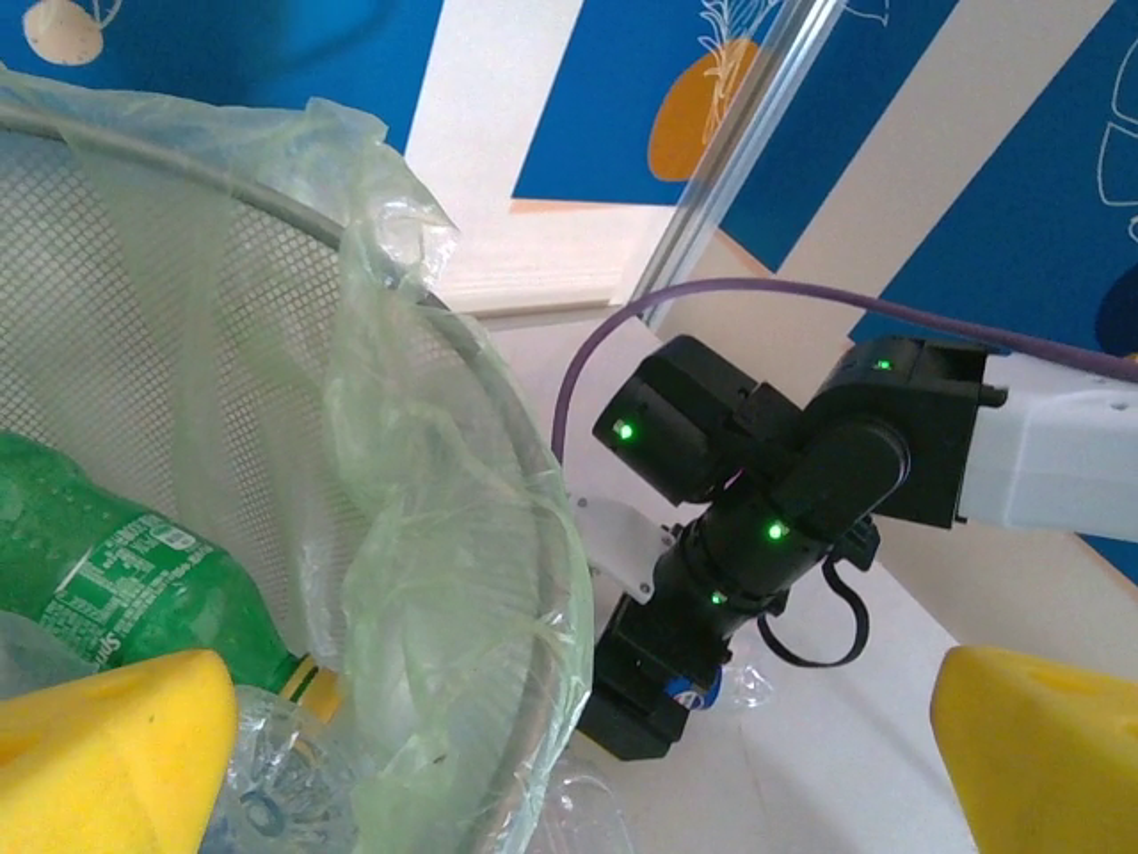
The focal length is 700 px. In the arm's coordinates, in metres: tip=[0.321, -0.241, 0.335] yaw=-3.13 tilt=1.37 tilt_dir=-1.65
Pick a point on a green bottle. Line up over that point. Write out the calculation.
Green bottle: pixel (125, 570)
Where the gripper would land: (488, 810)
Error right in the picture ~ -0.102 m
Error up in the picture ~ 0.098 m
Picture right, in the arm's axes = (cos(yaw), sin(yaw)) = (cos(-3.13), sin(-3.13)) = (-1.000, -0.012)
Picture up, in the arm's axes = (-sin(yaw), cos(yaw)) = (0.012, -1.000)
Move = error right * picture right + error up * picture up = -0.102 * (-1.000, -0.012) + 0.098 * (0.012, -1.000) = (0.103, -0.097) m
New position = tip + move = (0.321, -0.241) + (0.103, -0.097) = (0.424, -0.338) m
Length of the move = sqrt(0.103**2 + (-0.097)**2) = 0.141 m
Lined up to begin with (within 0.02 m)? 0.141 >= 0.02, so no
